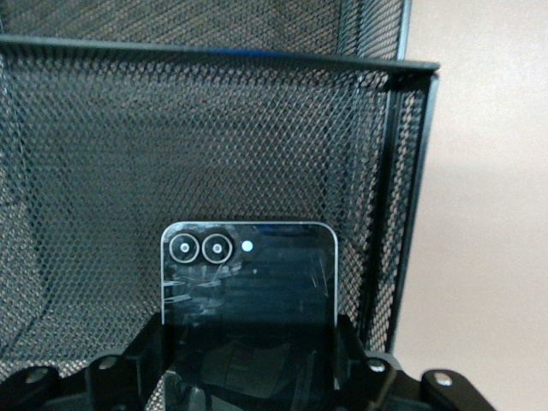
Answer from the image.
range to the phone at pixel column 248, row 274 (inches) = 5.3
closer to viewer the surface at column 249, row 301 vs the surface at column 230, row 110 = surface at column 249, row 301
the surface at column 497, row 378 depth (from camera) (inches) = 13.3
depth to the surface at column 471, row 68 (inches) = 9.9
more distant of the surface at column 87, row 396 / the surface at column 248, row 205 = surface at column 248, row 205
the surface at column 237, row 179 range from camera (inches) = 10.3
